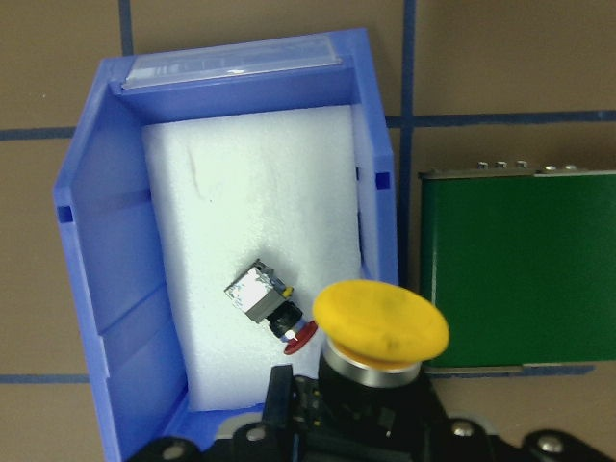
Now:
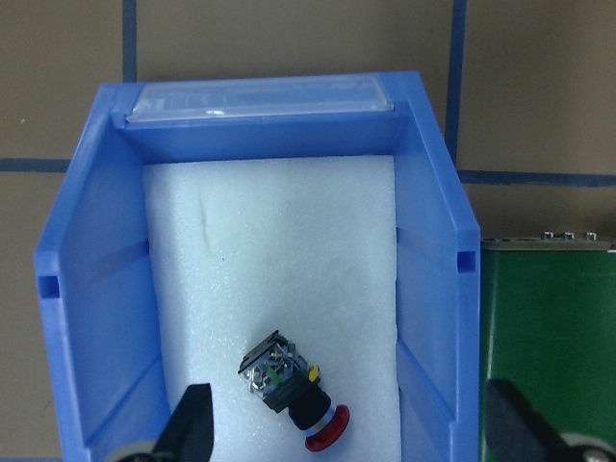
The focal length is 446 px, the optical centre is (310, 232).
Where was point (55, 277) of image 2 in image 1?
[69, 207]
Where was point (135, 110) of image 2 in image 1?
[128, 78]
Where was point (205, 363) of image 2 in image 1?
[201, 288]
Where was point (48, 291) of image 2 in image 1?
[65, 217]
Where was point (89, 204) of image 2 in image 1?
[94, 153]
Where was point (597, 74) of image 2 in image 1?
[539, 20]
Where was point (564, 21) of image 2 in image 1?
out of view
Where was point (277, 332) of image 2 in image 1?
[258, 260]
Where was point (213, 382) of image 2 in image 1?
[208, 304]
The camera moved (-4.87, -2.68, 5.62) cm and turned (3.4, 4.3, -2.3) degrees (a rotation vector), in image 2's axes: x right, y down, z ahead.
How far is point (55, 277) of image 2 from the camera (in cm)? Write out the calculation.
Same point in image 1: (69, 207)
Lens distortion: small
Without the rotation = (69, 207) rotated by (-3.4, -4.3, 2.3) degrees = (25, 222)
Disparity in y = 222 - 277 = -55 px
Pixels from centre = 222 - 232 = -10 px
Depth = (focal length · move down - pixels from centre · move ahead) / disparity = (446 · (-2.68) - (-10) · 5.62) / (-55) = (-1195.28 - (-56.2)) / (-55) = -1139.08 / (-55) = 20.7 cm
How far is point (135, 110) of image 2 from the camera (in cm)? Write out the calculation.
Same point in image 1: (128, 78)
Lens distortion: small
Without the rotation = (128, 78) rotated by (-3.4, -4.3, 2.3) degrees = (98, 95)
Disparity in x = 98 - 135 = -37 px
Pixels from centre = 98 - 310 = -212 px
Depth = (focal length · move right - pixels from centre · move ahead) / disparity = (446 · (-4.87) - (-212) · 5.62) / (-37) = (-2172.02 - (-1191.44)) / (-37) = -980.58 / (-37) = 26.5 cm
